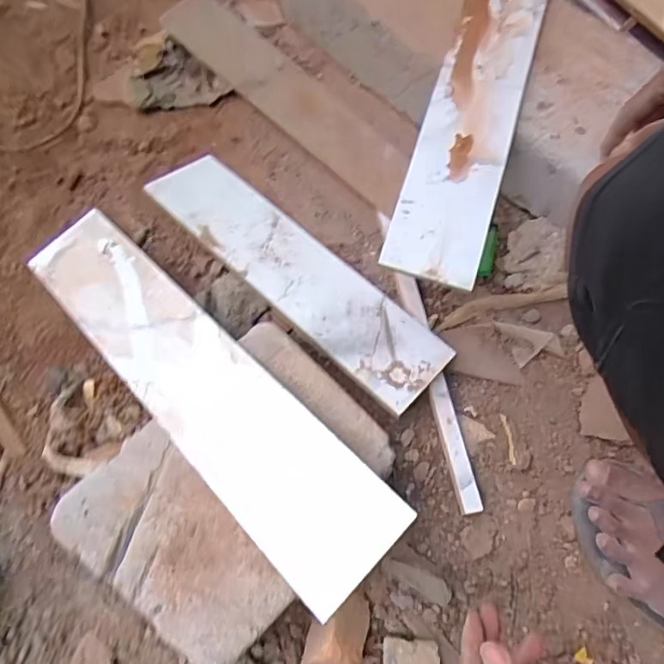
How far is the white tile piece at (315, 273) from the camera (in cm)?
54.4
